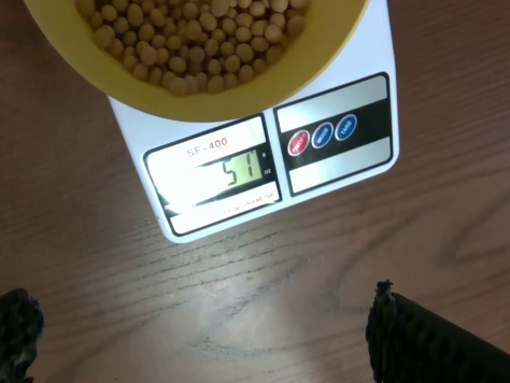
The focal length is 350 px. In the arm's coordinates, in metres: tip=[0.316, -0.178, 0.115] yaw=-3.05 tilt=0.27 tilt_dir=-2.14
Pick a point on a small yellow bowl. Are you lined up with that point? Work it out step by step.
Small yellow bowl: pixel (335, 12)
Going straight down, the gripper lands at: (173, 205)
Gap right in the picture ≈ 0.056 m
Gap up in the picture ≈ 0.088 m
Picture right, in the arm's axes = (cos(yaw), sin(yaw)) = (cos(-3.05), sin(-3.05)) = (-0.996, -0.091)
Picture up, in the arm's axes = (-sin(yaw), cos(yaw)) = (0.091, -0.996)
Move = gap right × picture right + gap up × picture up = 0.056 × (-0.996, -0.091) + 0.088 × (0.091, -0.996) = (-0.048, -0.093) m
Target = tip + move = (0.316, -0.178) + (-0.048, -0.093) = (0.268, -0.271) m
Distance to move = √((-0.048)² + (-0.093)²) = 0.105 m
Lined up (within 0.02 m)? 0.105 ≥ 0.02, so no
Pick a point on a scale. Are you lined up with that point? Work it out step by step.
Scale: pixel (227, 171)
Going straight down, the gripper lands at: (173, 205)
Gap right in the picture ≈ 0.030 m
Gap up in the picture ≈ 0.018 m
Picture right, in the arm's axes = (cos(yaw), sin(yaw)) = (cos(-3.05), sin(-3.05)) = (-0.996, -0.091)
Picture up, in the arm's axes = (-sin(yaw), cos(yaw)) = (0.091, -0.996)
Move = gap right × picture right + gap up × picture up = 0.030 × (-0.996, -0.091) + 0.018 × (0.091, -0.996) = (-0.028, -0.021) m
Target = tip + move = (0.316, -0.178) + (-0.028, -0.021) = (0.288, -0.199) m
Distance to move = √((-0.028)² + (-0.021)²) = 0.035 m
Lined up (within 0.02 m)? 0.035 ≥ 0.02, so no
